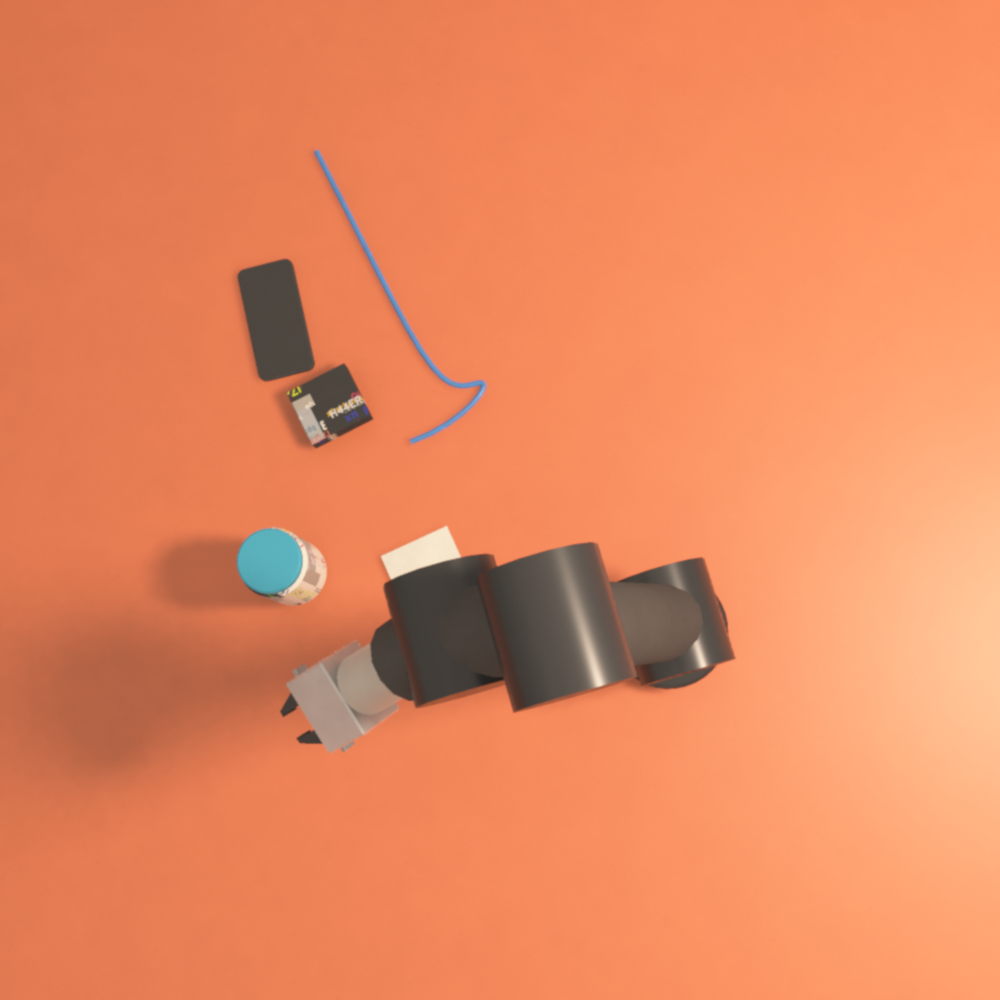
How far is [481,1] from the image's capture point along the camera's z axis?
1753mm

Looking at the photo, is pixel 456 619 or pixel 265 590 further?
pixel 265 590

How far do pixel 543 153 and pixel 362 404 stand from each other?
1.239 ft

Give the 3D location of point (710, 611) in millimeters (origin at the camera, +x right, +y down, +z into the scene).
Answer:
(212, 112, 1433)

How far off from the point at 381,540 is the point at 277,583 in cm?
17.0

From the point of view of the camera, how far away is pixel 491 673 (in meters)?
1.153

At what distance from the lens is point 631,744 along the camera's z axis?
1.599m

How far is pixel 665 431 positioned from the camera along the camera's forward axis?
1.651 metres

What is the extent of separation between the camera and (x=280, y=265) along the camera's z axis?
5.618 feet

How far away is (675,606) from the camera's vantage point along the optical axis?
4.365 feet

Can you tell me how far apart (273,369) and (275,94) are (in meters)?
0.352

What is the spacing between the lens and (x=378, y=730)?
1.624 m

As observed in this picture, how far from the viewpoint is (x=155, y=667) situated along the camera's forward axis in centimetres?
165.6

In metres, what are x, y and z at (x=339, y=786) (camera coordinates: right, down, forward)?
(-0.183, 0.326, 1.618)

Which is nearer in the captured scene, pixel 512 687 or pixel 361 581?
pixel 512 687

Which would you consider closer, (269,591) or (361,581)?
(269,591)

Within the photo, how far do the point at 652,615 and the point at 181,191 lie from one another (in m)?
0.871
